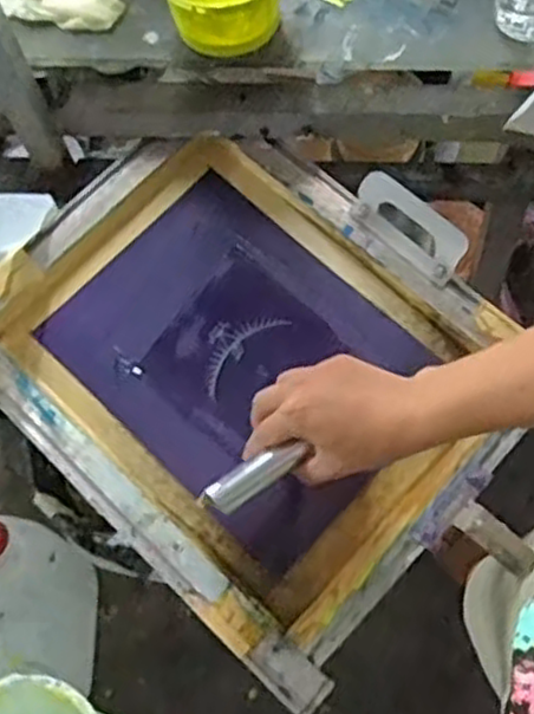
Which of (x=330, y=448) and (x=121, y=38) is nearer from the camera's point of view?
(x=330, y=448)

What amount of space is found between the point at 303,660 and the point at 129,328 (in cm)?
34.7

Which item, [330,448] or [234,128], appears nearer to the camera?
[330,448]

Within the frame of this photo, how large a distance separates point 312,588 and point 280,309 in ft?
0.863

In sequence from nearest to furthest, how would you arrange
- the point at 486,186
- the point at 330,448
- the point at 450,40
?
the point at 330,448 < the point at 450,40 < the point at 486,186

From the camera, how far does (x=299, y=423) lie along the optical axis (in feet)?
1.933

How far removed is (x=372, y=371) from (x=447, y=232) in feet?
0.724

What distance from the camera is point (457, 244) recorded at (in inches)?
29.97

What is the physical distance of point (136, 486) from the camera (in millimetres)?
759

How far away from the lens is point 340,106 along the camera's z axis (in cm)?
79.9

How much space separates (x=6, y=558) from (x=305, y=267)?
2.145 ft

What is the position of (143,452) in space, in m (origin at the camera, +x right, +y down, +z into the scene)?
(-0.114, 0.088, 0.783)

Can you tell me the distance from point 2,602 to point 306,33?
2.732ft

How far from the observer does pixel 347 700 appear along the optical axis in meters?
1.308

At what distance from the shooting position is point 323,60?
766mm

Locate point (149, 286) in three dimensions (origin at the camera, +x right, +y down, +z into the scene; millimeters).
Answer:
(-116, -71, 829)

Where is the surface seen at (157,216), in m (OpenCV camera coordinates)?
(-0.112, -0.145, 0.854)

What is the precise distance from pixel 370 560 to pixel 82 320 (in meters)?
0.362

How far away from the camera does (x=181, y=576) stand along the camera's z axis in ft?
2.371

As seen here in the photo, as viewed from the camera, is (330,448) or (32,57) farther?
(32,57)

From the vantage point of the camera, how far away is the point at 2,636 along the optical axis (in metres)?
1.113

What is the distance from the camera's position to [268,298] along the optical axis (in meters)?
0.811

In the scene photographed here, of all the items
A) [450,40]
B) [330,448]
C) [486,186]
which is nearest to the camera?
[330,448]
